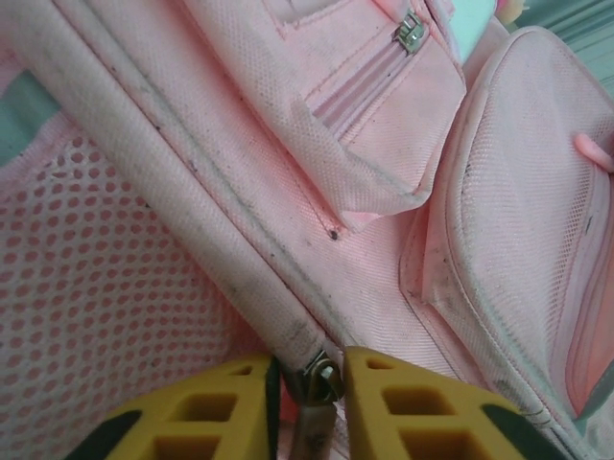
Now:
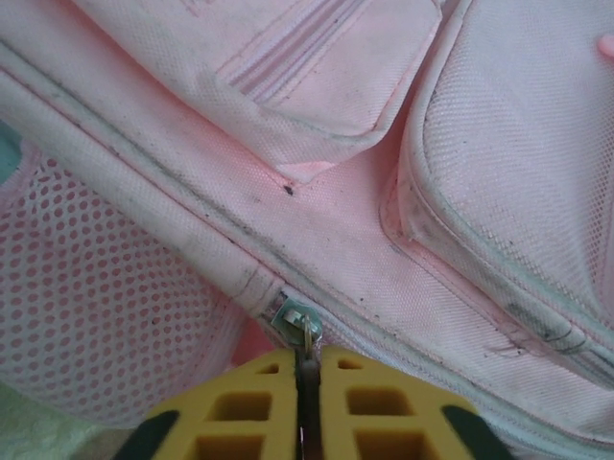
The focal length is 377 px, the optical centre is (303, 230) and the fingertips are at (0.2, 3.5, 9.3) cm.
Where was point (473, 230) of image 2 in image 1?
[493, 312]
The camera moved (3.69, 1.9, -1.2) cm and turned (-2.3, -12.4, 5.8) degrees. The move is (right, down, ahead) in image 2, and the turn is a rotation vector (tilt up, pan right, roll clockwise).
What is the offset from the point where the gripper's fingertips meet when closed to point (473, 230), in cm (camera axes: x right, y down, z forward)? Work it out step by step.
Same point in image 1: (493, 312)
Lens distortion: small
Corrected for the turn = (493, 312) rotated by (2.3, 12.4, -5.8) degrees = (616, 281)
Shift in x = 616 - 473 = 143 px
Pixels from centre = 616 - 303 = 313 px
Depth = (focal length * move right - pixels from centre * move ahead) / shift = (377 * 3.69 - 313 * (-1.2)) / 143 = (1391.13 - (-375.6)) / 143 = 1766.73 / 143 = 12.4 cm
Right of the camera = (x - centre x) * depth / focal length = (473 - 303) * 12.4 / 377 = 5.6 cm
Down from the camera = (y - centre y) * depth / focal length = (230 - 230) * 12.4 / 377 = 0.0 cm
Offset = (right, down, depth) - fingertips = (5.6, 0.0, 12.4) - (0.2, 3.5, 9.3) = (5.4, -3.5, 3.1) cm
Between the fingers? no
